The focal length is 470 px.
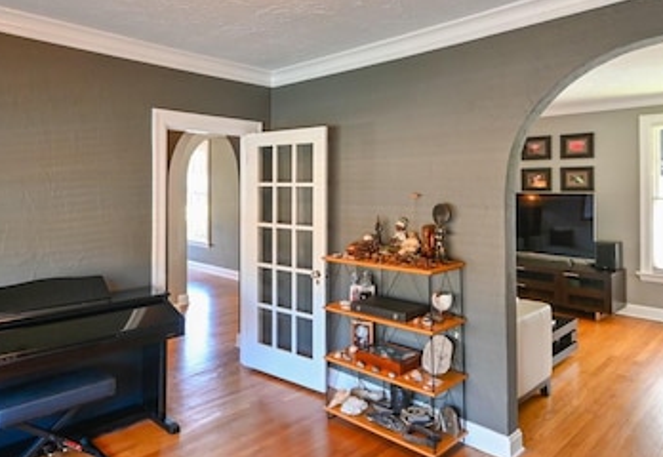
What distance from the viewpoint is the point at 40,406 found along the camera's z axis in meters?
2.34

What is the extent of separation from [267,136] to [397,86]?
111 centimetres

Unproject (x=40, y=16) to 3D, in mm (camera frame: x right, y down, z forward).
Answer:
(-1685, -1232, 2488)

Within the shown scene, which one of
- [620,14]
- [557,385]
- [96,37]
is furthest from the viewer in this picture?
[557,385]

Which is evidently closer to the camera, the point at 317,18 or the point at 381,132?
the point at 317,18

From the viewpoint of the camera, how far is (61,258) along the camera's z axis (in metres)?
2.82

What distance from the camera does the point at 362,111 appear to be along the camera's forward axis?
3.37 metres

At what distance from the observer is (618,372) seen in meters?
4.21

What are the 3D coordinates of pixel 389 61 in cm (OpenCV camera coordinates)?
(38, -116, 319)

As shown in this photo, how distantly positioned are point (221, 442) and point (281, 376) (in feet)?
3.26

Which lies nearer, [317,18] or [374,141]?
[317,18]

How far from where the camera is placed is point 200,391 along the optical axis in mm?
3596

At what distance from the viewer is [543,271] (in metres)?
6.03

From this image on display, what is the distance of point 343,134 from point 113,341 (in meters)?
2.07

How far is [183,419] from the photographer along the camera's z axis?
3.16 meters

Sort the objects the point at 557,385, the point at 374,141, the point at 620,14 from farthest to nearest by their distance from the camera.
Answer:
the point at 557,385 > the point at 374,141 > the point at 620,14

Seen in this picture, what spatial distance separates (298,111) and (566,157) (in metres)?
4.08

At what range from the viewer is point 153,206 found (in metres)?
3.19

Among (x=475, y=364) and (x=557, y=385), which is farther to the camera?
(x=557, y=385)

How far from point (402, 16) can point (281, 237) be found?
6.27ft

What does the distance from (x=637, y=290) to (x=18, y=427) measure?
620cm

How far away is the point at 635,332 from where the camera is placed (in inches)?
209

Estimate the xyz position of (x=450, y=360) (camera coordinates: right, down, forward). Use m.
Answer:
(0.68, 0.76, 2.95)
